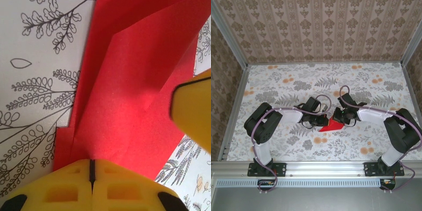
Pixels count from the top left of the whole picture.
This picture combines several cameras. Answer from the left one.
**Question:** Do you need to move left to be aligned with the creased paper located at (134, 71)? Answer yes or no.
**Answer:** No

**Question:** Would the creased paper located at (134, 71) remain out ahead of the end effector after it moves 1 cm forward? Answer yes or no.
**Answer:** Yes

